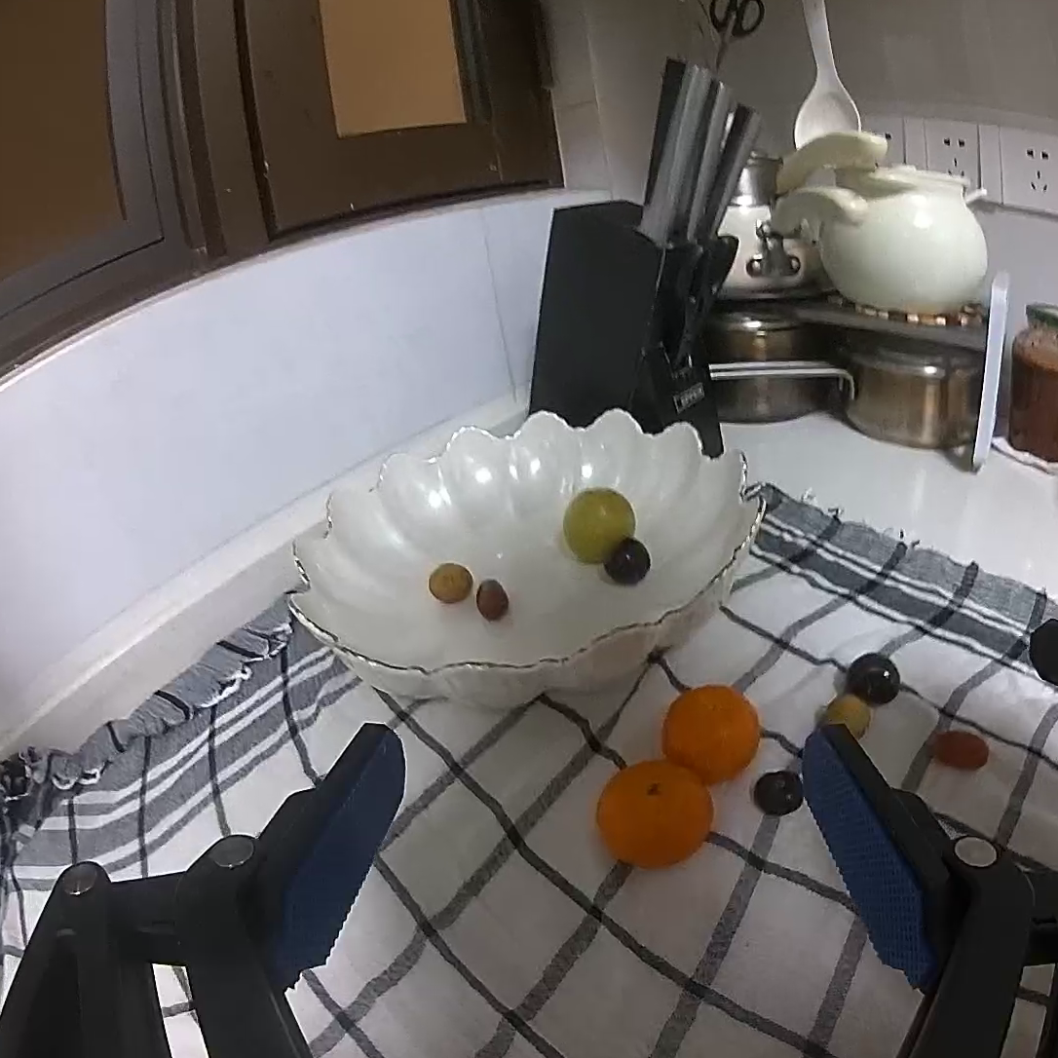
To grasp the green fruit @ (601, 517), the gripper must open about 49 mm.
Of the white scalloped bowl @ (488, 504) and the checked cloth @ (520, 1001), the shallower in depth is the checked cloth.
